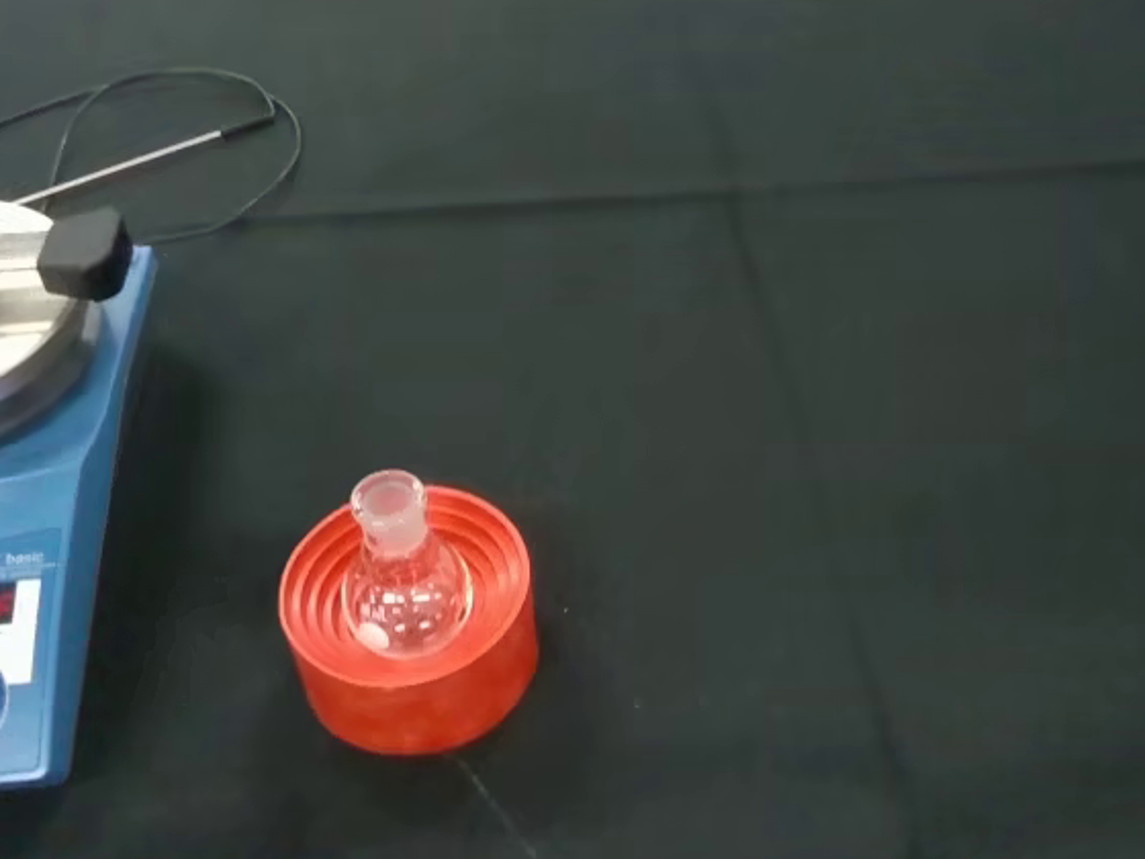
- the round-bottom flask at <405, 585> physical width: 4.1 centimeters.
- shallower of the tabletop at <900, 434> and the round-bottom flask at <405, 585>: The round-bottom flask.
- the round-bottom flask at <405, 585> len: 6.9 centimeters.
